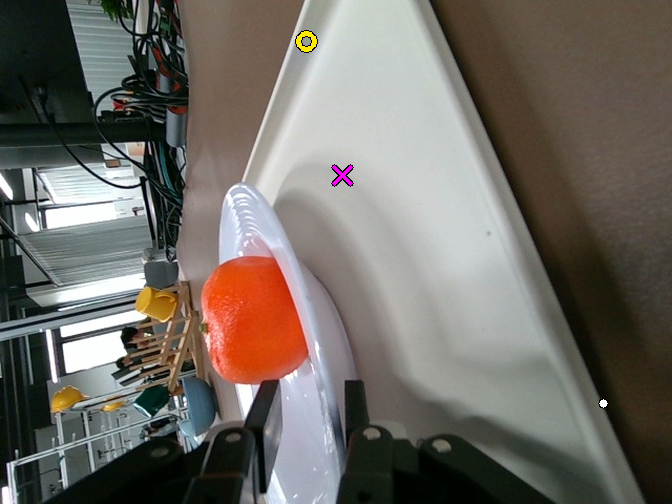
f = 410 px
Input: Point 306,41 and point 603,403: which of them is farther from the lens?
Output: point 306,41
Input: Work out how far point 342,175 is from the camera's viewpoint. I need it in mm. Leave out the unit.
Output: 186
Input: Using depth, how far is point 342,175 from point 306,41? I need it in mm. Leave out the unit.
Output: 61
